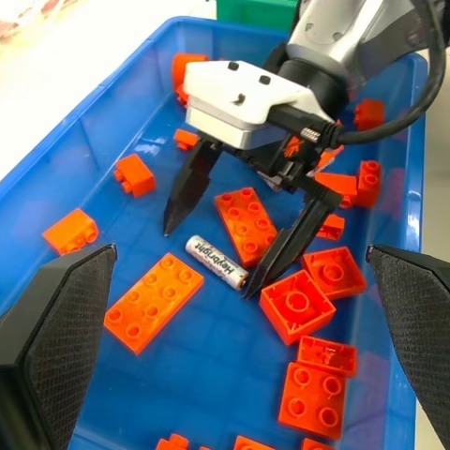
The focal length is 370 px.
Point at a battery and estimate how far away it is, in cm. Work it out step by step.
Location: (216, 262)
Opposite edges: (187, 240), (244, 282)
Span in the image = √((244 − 187)² + (282 − 240)²) = 71 px
Actual span ≈ 4.8 cm
Distance = focal length × actual span ÷ span in the image = 370 × 4.8 ÷ 71 = 25.0 cm
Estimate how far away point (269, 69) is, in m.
0.223
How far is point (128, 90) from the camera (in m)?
0.306
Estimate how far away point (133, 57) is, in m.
0.306
